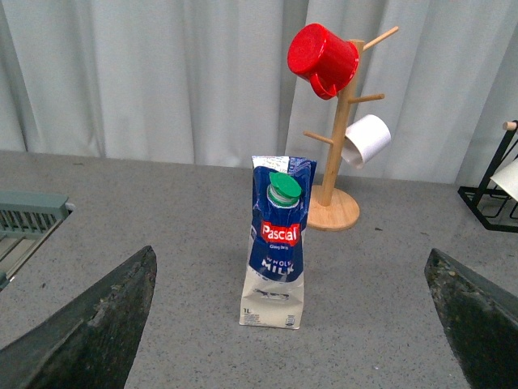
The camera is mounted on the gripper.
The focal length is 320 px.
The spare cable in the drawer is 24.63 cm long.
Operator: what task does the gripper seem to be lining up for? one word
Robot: Grasping
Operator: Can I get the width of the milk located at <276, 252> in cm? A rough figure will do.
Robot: Approx. 5 centimetres.
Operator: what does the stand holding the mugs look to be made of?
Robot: Light-coloured wood
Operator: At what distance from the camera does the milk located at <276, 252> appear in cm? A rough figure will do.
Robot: Approx. 30 centimetres.
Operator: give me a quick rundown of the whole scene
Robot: A blue and white Pascual carton with a green cap stands on a grey surface, between the two dark gripper fingers. Behind it is a stand with a red mug and a white mug hanging on it, in front of a pale grey curtain. A grey-green slatted item is partly visible at the left edge, and a black rack with something white on it is at the right.
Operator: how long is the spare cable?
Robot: 24.63 cm
